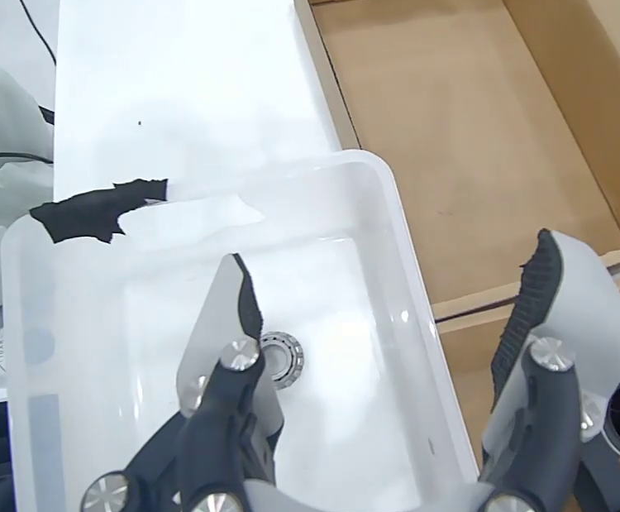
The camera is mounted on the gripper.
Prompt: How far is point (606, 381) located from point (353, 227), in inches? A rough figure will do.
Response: 9 in

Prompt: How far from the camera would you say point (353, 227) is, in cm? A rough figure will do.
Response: 29 cm

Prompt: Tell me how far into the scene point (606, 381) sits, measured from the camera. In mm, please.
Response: 76 mm

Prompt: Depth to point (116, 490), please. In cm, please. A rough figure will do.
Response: 8 cm

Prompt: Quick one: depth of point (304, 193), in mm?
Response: 235 mm

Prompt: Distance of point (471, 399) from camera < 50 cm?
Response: Yep

